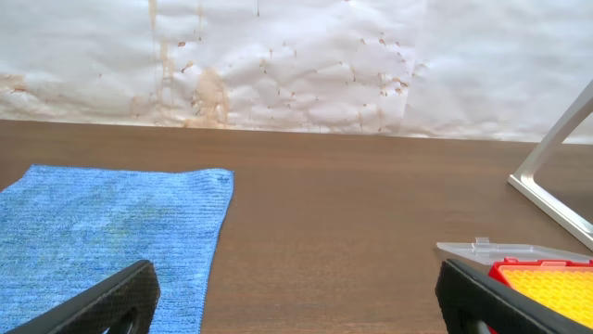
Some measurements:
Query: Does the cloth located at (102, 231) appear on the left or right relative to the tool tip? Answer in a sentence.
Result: To bring the tool in line with the cloth located at (102, 231), nudge it left.
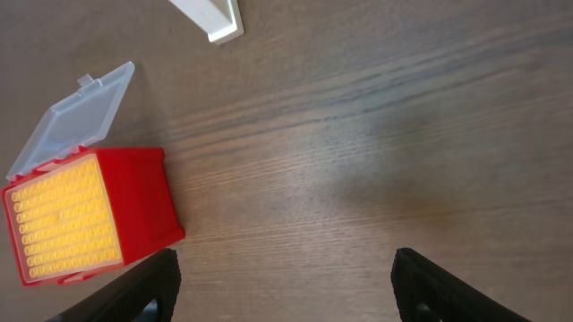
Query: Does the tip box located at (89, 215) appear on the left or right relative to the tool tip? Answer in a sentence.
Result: To bring the tool in line with the tip box located at (89, 215), nudge it left.
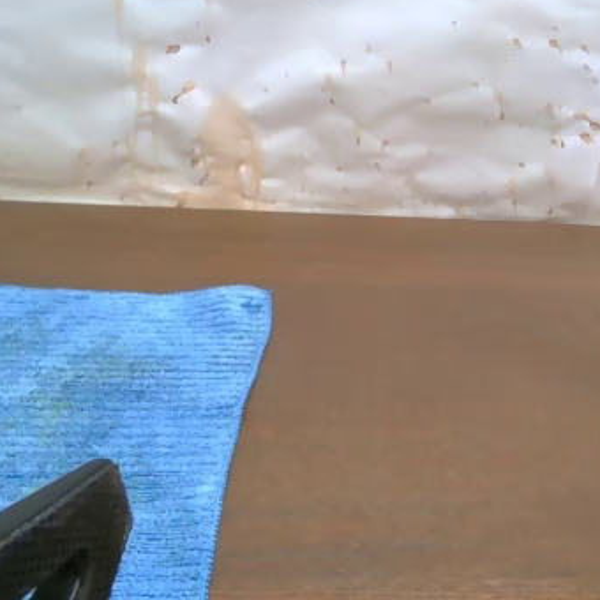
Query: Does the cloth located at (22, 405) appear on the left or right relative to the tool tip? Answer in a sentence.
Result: To bring the tool in line with the cloth located at (22, 405), nudge it left.
